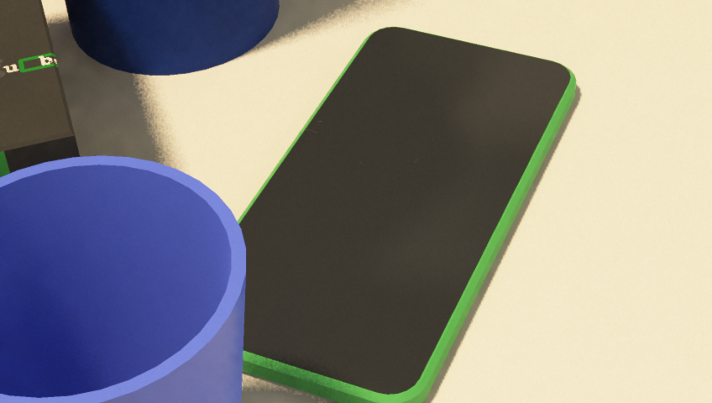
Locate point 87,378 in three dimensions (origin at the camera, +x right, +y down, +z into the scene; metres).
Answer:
(-0.065, 0.043, 0.332)

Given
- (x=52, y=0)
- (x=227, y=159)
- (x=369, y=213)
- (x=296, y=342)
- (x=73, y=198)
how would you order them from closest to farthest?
(x=73, y=198), (x=296, y=342), (x=369, y=213), (x=227, y=159), (x=52, y=0)

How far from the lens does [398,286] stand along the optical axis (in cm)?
38.0

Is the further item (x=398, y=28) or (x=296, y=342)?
(x=398, y=28)

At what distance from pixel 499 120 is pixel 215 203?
0.165 m

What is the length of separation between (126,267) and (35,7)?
0.078m

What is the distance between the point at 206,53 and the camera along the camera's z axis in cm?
46.5

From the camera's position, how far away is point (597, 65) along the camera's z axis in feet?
1.519

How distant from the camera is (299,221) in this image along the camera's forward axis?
401 millimetres

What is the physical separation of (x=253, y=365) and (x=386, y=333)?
0.121 ft

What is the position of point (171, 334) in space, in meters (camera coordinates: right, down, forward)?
(-0.044, 0.032, 0.323)

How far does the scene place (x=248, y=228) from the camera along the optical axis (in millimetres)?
399

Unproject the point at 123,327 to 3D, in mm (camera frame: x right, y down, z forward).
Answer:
(-56, 30, 325)

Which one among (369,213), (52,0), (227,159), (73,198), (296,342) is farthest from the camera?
(52,0)

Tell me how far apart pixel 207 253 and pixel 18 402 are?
61 millimetres

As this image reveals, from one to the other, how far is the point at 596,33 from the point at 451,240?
123 millimetres

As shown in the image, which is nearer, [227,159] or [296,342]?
[296,342]

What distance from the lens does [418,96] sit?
44.1cm

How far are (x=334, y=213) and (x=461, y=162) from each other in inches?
1.74

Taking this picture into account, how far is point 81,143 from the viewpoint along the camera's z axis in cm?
44.3

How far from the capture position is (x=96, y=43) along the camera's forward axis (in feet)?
1.536

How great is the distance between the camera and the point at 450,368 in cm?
36.8
